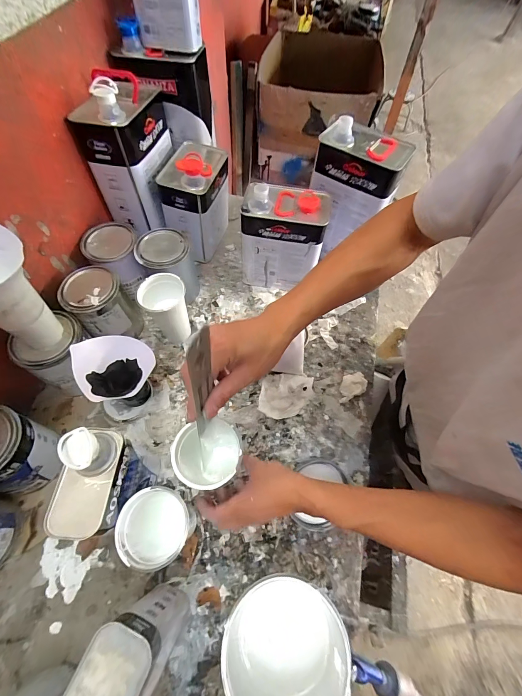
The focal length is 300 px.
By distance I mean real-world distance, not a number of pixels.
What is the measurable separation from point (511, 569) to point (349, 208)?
24.26 inches

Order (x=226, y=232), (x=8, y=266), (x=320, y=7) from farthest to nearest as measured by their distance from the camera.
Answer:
(x=320, y=7) → (x=226, y=232) → (x=8, y=266)

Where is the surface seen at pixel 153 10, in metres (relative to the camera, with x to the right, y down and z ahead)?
(-0.191, -0.597, 0.539)

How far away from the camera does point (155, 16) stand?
536 mm

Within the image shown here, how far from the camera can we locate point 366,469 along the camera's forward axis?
530 millimetres

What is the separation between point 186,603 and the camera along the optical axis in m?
0.431

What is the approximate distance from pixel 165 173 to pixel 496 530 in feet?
2.460

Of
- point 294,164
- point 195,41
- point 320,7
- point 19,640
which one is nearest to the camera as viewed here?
point 19,640

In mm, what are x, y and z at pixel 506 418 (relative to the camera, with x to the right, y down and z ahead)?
(195, 56, 242)

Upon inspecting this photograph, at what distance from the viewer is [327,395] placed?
58.6 centimetres

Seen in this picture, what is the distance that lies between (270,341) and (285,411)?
27.0 centimetres

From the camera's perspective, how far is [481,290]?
0.297 meters

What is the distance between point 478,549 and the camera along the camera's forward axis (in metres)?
0.285

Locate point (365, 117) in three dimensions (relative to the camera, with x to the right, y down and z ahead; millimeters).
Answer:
(298, -662, 873)

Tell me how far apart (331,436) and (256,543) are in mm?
211

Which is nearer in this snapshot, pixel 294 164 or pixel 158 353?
pixel 158 353

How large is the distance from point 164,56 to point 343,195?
42.5cm

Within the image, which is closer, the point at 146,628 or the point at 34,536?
the point at 146,628

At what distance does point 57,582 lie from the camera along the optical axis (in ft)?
1.455

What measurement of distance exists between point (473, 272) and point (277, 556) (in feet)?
1.505

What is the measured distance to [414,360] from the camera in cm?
43.5

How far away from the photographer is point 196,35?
1.878 ft

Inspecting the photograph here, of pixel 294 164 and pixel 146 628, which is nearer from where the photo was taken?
pixel 146 628
